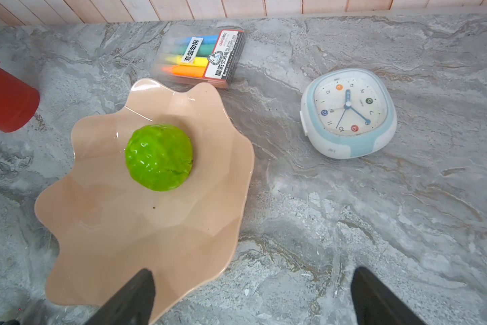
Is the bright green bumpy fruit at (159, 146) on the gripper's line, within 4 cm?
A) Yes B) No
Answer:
B) No
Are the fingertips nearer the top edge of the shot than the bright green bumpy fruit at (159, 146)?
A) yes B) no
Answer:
B) no
